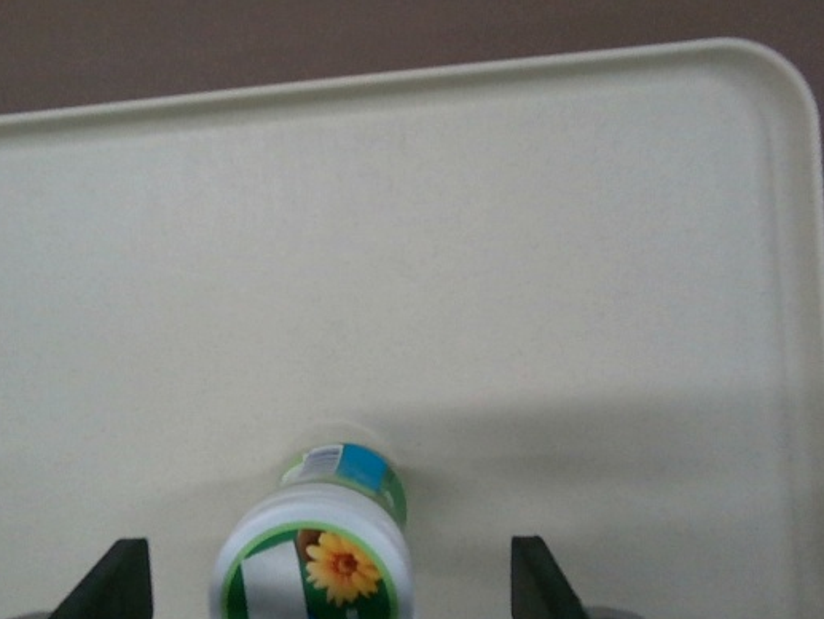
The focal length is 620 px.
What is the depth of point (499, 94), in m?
0.234
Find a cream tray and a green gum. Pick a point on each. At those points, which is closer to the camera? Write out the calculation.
Cream tray: pixel (333, 267), depth ≈ 23.9 cm
Green gum: pixel (313, 592), depth ≈ 15.5 cm
Comparison: 15.5 < 23.9
Closer: green gum
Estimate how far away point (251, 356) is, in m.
0.241
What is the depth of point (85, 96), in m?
0.243
